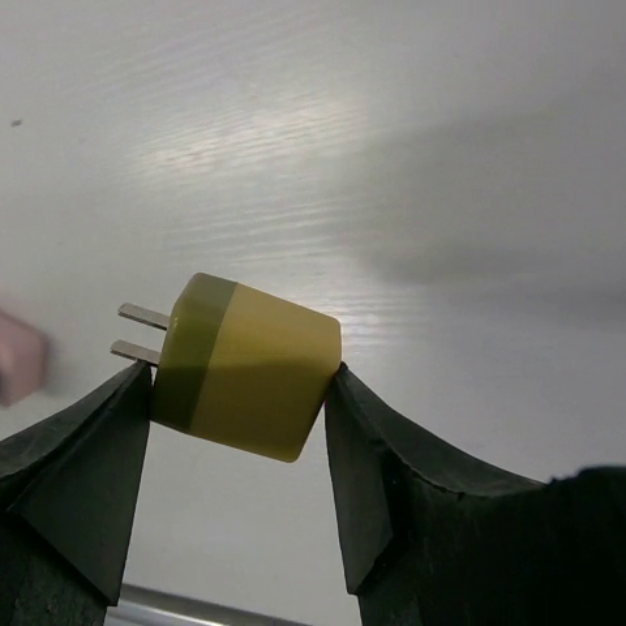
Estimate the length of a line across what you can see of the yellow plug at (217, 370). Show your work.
Actual size ≈ 4.3 cm
Endpoints: (196, 436), (246, 286)
Apparent size = sqrt((246 - 196)^2 + (436 - 286)^2) = 158 px
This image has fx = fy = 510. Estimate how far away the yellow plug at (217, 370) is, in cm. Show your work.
Depth = focal length * actual size / apparent size = 510 * 4.3 / 158 = 13.9 cm
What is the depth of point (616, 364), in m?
0.19
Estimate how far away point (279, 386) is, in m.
0.13
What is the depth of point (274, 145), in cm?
22.1
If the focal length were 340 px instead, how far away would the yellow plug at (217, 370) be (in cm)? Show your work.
Depth = focal length * actual size / apparent size = 340 * 4.3 / 158 = 9.3 cm
